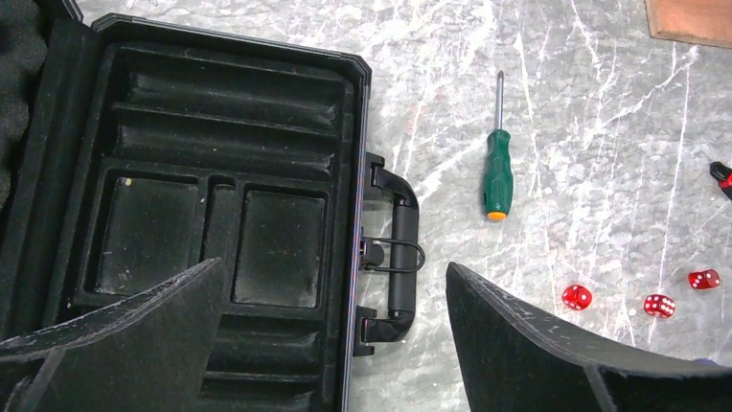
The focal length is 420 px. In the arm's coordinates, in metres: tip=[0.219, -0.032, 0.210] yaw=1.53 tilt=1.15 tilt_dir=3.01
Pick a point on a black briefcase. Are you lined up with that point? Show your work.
Black briefcase: pixel (195, 133)
Spot straight below the gripper: (294, 302)
Gap right in the image ≈ -0.088 m
Gap up in the image ≈ 0.135 m
Image right, in the arm's axes = (cos(yaw), sin(yaw)) = (cos(1.53), sin(1.53)) = (0.041, 0.999)
Image up, in the arm's axes = (-sin(yaw), cos(yaw)) = (-0.999, 0.041)
Move = gap right · image right + gap up · image up = -0.088 · (0.041, 0.999) + 0.135 · (-0.999, 0.041) = (-0.138, -0.082) m
New position = tip + move = (0.219, -0.032) + (-0.138, -0.082) = (0.081, -0.114) m
Distance to move = √((-0.138)² + (-0.082)²) = 0.161 m
Lined up (within 0.02 m)? 0.161 ≥ 0.02, so no
